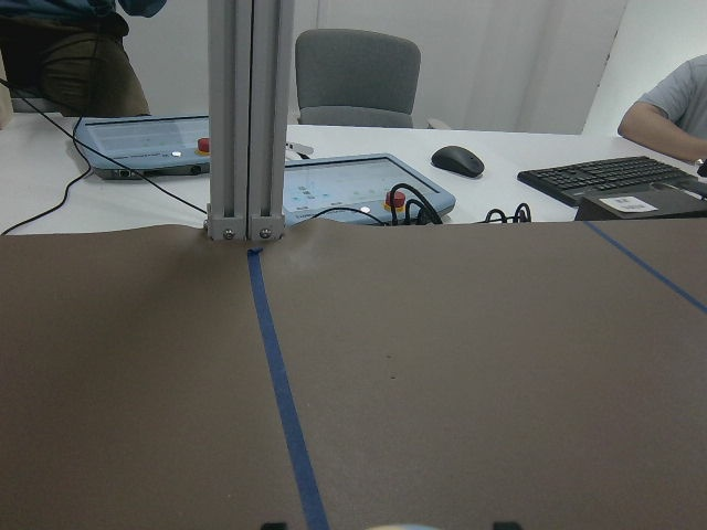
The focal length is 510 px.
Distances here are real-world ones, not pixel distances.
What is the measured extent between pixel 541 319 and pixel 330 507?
9.85 inches

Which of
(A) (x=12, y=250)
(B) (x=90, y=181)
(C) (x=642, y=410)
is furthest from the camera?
(B) (x=90, y=181)

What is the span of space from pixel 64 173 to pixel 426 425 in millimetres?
715

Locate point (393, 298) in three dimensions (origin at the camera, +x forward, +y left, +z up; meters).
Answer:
(0.428, -0.034, -0.026)

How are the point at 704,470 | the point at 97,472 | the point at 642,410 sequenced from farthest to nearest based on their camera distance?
the point at 642,410 > the point at 704,470 > the point at 97,472

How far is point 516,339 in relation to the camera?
0.400 m

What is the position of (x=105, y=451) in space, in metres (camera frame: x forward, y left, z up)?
(0.272, 0.132, -0.098)

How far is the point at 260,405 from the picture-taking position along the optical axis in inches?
12.28

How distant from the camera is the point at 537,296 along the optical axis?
18.02 inches

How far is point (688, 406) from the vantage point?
14.14 inches

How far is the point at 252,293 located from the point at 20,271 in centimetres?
17.9

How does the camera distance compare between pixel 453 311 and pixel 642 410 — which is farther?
pixel 453 311

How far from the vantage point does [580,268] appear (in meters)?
0.512

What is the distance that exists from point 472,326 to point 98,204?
1.840 feet

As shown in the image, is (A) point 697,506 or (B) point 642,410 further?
(B) point 642,410

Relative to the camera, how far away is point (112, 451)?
27.3 centimetres

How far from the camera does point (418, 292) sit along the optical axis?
0.441 metres

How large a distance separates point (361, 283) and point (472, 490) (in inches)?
7.99

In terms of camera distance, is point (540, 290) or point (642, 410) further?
point (540, 290)

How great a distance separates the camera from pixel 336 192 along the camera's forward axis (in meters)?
0.776

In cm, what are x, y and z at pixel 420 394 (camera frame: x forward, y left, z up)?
(33.7, -4.4, -8.4)

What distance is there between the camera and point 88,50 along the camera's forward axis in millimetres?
1113

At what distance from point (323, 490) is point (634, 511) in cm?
17.1
